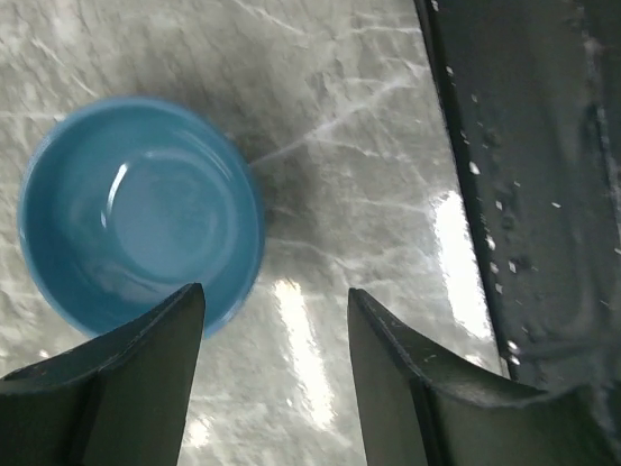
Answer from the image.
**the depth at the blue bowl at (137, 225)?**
233 mm

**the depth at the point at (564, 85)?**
213 mm

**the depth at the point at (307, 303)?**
239 mm

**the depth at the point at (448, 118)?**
221 mm

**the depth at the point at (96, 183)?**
224 mm

